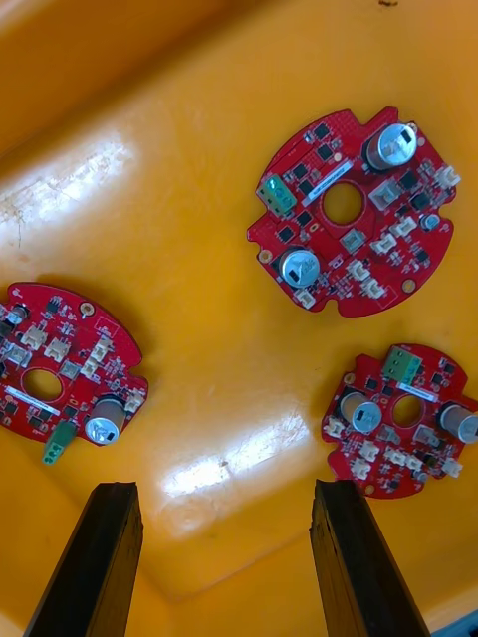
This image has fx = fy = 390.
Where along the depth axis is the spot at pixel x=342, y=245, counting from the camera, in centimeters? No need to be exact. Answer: Depth: 18 cm.
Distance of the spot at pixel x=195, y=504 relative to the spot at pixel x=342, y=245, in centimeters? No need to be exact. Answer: Around 17 cm.
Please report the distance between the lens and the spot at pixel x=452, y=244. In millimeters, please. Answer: That's 196 mm.
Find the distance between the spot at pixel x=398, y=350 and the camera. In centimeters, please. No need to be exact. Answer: Around 20 cm.
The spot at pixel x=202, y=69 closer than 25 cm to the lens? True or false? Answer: true
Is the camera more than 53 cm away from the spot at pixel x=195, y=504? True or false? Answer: false
